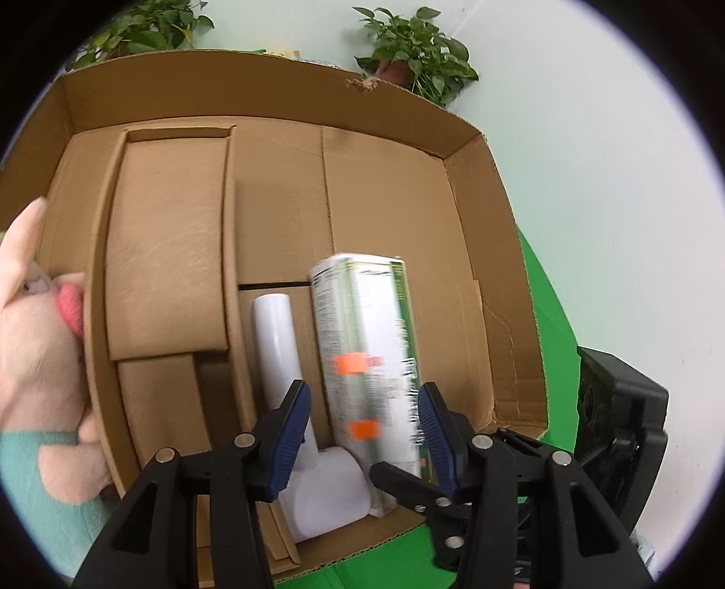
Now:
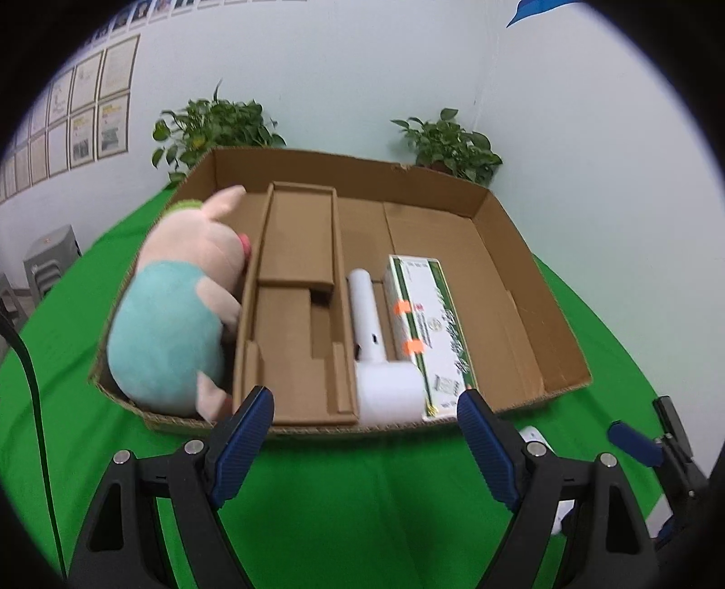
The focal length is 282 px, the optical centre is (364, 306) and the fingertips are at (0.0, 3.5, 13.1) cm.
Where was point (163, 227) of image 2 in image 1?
out of view
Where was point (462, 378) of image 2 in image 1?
[416, 453]
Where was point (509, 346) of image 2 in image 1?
[467, 363]
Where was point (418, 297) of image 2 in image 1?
[373, 342]
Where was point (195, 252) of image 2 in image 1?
[6, 410]
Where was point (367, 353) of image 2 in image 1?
[297, 465]
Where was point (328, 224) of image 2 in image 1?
[215, 212]
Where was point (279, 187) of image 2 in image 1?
[137, 135]
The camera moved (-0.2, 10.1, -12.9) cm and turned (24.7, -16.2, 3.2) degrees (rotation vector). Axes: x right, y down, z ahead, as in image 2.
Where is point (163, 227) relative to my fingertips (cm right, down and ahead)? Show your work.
In image 1: out of view, so can't triangulate
Depth ~ 17.8 cm
Right of the camera ~ -16.3 cm
Down from the camera ~ -6.4 cm
Offset = (right, down, depth) - fingertips = (-16.3, -6.4, 17.8) - (0.0, 3.5, 13.1) = (-16.3, -9.9, 4.7) cm
Would the fingertips close on that exact spot? no
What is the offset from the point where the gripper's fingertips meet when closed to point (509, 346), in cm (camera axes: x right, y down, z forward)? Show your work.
In image 1: (467, 363)
Lens distortion: noticeable, but triangulation still works here
Corrected for the turn = (467, 363) rotated by (-24.7, 16.2, -3.2) degrees = (622, 529)
Disparity in y = 529 - 346 = 183 px
Pixels from centre = 529 - 306 = 223 px
Depth = (focal length * move down - pixels from centre * move ahead) / disparity = (282 * 10.1 - 223 * (-12.9)) / 183 = (2848.2 - (-2876.7)) / 183 = 5724.9 / 183 = 31.3 cm
Right of the camera ~ 18.0 cm
Down from the camera ~ 4.9 cm
Offset = (right, down, depth) - fingertips = (18.0, 4.9, 31.3) - (0.0, 3.5, 13.1) = (18.0, 1.4, 18.2) cm
Would the fingertips close on that exact spot? no
